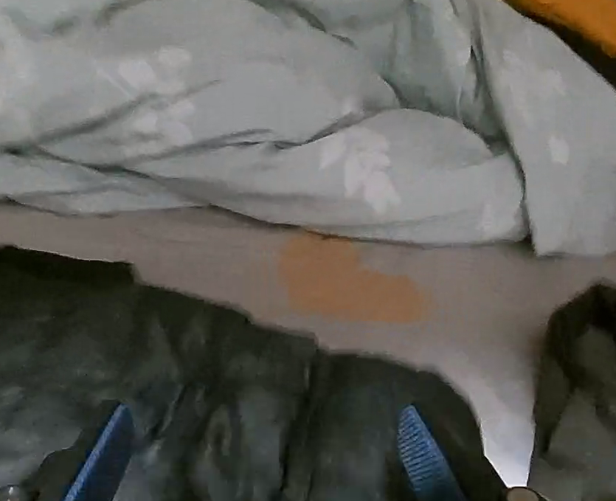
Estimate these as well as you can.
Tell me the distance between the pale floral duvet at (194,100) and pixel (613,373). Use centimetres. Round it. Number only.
36

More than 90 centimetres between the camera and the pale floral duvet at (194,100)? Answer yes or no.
No

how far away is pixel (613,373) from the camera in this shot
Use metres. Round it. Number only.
0.23

